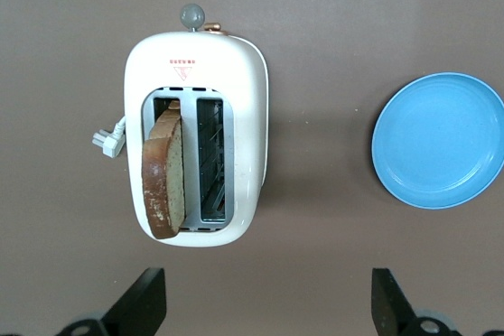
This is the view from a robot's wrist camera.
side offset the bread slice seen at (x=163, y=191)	94mm left
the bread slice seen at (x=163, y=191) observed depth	285mm
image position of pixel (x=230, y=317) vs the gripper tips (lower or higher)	lower
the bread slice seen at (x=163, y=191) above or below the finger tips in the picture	above
